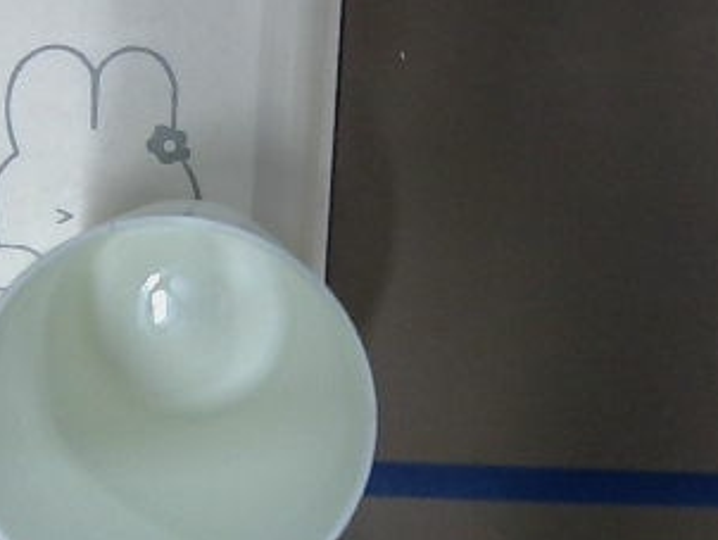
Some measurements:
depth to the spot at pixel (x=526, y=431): 11 in
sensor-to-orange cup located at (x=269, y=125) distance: No orange cup in view
